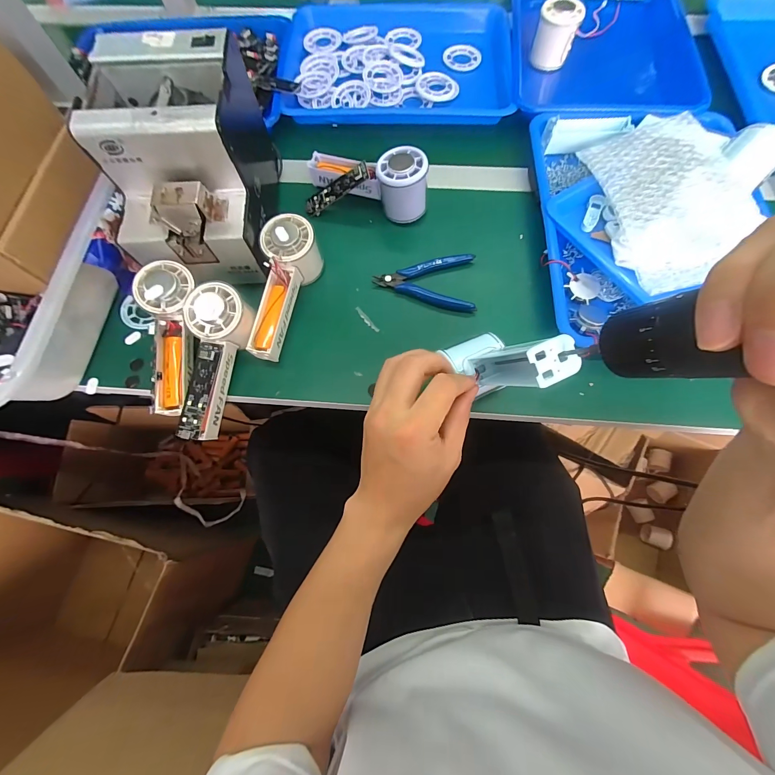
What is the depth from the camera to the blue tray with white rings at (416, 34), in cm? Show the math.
Edge pixels: (278, 67), (514, 67)
Actual size across the line of sight ≈ 36.4 cm
Apparent size = 514 − 278 = 236 px
Focal length ≈ 340 px
Depth = focal length × actual size / apparent size = 340 × 36.4 / 236 = 52.4 cm
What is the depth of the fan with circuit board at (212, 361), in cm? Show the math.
Edge pixels: (219, 282), (211, 440)
Actual size across the line of sight ≈ 15.8 cm
Apparent size = √((219 − 211)² + (440 − 282)²) = 158 px
Depth = focal length × actual size / apparent size = 340 × 15.8 / 158 = 34.0 cm
